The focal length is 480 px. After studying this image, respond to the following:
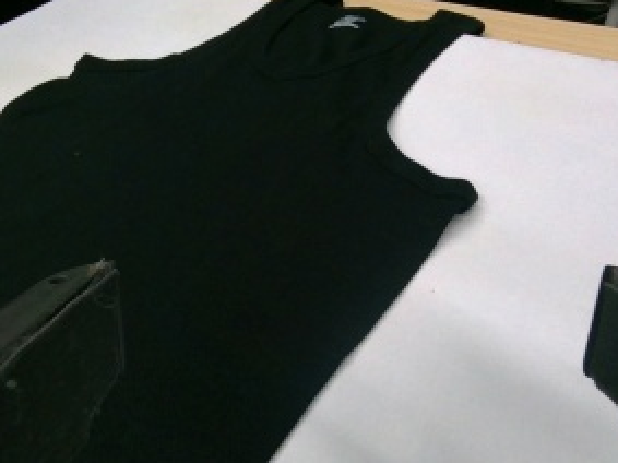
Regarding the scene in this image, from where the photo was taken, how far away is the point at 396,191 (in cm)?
27.2

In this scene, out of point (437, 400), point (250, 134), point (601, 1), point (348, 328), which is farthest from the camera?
point (601, 1)

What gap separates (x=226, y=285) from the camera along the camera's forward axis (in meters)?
0.244

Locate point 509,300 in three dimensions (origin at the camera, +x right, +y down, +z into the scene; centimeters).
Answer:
(9.2, 3.2, 21.7)

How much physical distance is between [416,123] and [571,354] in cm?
17.7

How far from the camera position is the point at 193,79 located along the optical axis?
0.394 metres

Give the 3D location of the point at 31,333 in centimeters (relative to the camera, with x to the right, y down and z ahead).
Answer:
(-3.7, 1.4, 6.2)

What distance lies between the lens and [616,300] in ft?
0.270

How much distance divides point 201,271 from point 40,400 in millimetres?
191

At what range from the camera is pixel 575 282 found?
0.719 feet

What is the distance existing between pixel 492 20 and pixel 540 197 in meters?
0.262

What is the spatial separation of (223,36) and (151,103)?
4.52 inches

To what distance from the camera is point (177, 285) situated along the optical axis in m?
0.248

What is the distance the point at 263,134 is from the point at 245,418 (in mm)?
196

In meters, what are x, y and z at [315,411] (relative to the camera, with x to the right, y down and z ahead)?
(0.003, 0.075, 0.194)

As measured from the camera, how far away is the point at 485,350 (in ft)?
0.663

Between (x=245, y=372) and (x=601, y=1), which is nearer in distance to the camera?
(x=245, y=372)

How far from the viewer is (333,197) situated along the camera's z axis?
276 millimetres

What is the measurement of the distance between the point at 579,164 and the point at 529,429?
0.162m

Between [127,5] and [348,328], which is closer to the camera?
[348,328]

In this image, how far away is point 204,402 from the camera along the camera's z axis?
201 mm

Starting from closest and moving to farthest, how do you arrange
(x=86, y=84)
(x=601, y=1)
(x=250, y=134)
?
(x=250, y=134), (x=86, y=84), (x=601, y=1)

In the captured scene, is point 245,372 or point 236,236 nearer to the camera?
point 245,372
